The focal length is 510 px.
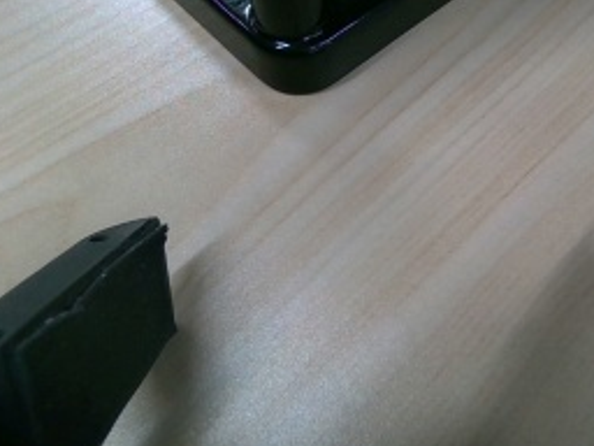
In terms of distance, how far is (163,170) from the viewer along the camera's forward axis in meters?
0.117

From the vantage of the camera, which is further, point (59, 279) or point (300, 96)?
point (300, 96)

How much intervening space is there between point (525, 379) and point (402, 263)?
3.2cm

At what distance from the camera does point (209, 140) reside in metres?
0.118

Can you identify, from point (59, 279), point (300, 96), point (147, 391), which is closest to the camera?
point (59, 279)

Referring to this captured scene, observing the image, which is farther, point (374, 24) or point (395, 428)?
point (374, 24)

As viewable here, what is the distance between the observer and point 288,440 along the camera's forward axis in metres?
0.091

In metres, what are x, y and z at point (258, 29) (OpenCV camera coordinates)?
(-0.008, -0.044, 0.114)

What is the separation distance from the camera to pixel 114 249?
0.076m

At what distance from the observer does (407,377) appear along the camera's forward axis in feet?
0.303

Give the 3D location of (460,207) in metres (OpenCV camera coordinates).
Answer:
(0.035, -0.003, 0.104)

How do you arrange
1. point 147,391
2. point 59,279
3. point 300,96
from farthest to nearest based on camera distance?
point 300,96 → point 147,391 → point 59,279

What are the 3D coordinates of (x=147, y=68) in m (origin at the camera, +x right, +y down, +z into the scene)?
(-0.037, -0.038, 0.129)

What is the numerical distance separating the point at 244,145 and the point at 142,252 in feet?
0.146

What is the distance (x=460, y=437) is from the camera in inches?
3.43

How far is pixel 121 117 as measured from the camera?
0.124 meters

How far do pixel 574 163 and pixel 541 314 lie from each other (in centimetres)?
3.6

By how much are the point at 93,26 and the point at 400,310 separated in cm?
10.7

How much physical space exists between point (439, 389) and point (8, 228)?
0.309 feet

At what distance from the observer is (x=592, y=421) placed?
0.085 m

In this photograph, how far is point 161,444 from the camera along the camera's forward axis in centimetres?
9.3

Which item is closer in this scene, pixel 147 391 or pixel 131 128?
pixel 147 391

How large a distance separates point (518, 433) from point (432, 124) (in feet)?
0.219
